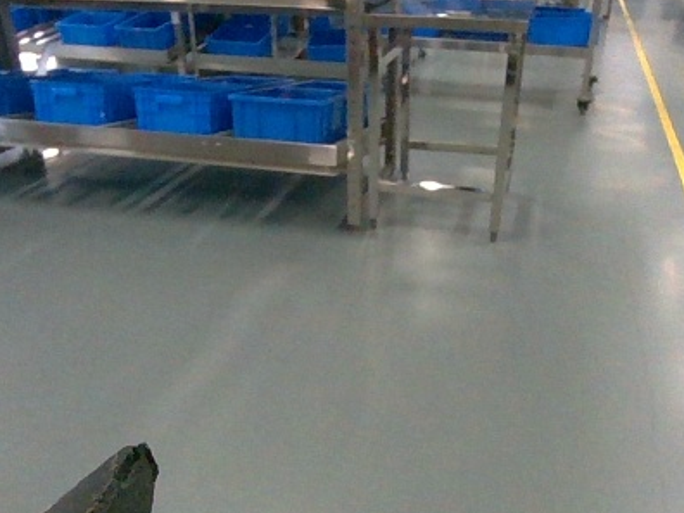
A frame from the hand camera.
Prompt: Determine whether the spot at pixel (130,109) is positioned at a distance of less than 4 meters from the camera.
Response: yes

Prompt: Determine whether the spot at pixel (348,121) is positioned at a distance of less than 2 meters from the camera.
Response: no

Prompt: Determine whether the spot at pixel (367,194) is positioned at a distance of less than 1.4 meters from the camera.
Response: no

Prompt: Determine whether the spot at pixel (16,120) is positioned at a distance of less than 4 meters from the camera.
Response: yes

